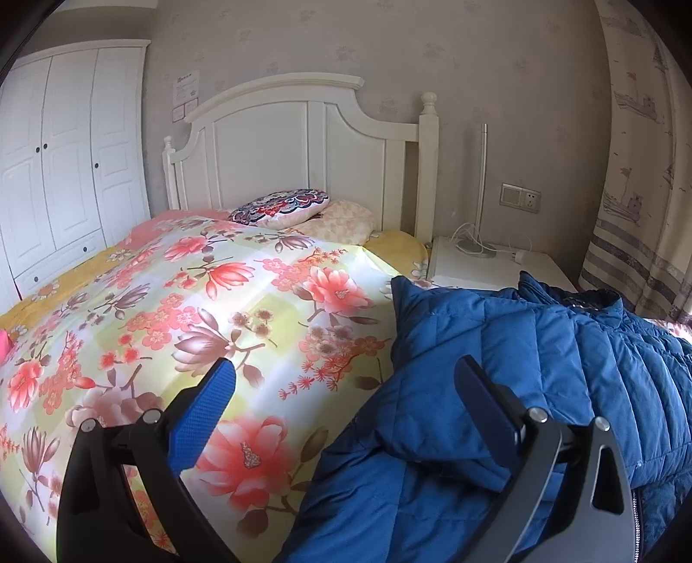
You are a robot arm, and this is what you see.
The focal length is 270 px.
the spot at pixel x=212, y=440 or the flowered bedspread at x=195, y=303 nearer to camera -> the spot at pixel x=212, y=440
Please identify which of the spot at pixel x=245, y=382 and the puffer jacket at x=541, y=368 is nearest the camera. -> the puffer jacket at x=541, y=368
Estimate depth: the spot at pixel x=258, y=195. -> roughly 113.8 cm
Range to the spot at pixel x=358, y=384? -> roughly 21.1 cm
Estimate, in the real 3D scene, the distance from the puffer jacket at x=541, y=368 to the flowered bedspread at x=195, y=303. -> roughly 29.6 cm
Estimate the distance between the camera and the spot at pixel x=427, y=61. -> roughly 68.6 cm
If I'm looking through this camera, how far away is the spot at pixel x=327, y=184? -> roughly 101.4 cm
Give me the depth of the spot at pixel x=474, y=221. -> roughly 91.2 cm
